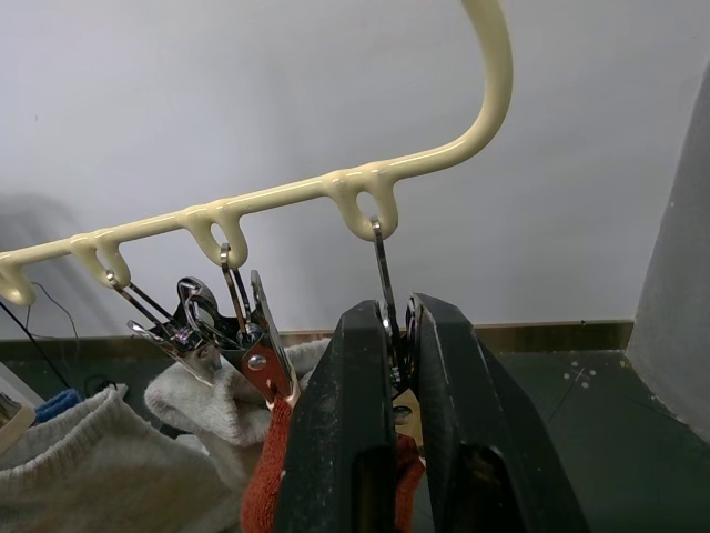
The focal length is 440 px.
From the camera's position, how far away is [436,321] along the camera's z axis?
0.081 meters

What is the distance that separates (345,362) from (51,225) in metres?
1.194

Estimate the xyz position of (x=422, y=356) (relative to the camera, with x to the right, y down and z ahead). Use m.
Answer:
(0.013, 0.018, 0.084)

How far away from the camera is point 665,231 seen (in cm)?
84.6

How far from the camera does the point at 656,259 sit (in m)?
0.891

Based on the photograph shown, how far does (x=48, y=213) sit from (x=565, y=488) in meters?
1.205

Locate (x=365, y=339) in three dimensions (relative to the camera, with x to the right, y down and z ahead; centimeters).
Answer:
(0.1, 1.3, 7.8)

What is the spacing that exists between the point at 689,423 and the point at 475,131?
3.606ft

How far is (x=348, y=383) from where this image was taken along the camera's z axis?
0.069 m

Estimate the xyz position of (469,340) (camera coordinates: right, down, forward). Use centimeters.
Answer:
(2.0, 1.4, 7.8)

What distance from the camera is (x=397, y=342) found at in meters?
0.096

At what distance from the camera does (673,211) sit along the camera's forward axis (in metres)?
0.814

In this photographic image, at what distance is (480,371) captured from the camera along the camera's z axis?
0.072 meters

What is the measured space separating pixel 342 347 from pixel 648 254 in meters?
1.065

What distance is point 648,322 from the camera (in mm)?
968

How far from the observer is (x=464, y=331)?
8.0 cm
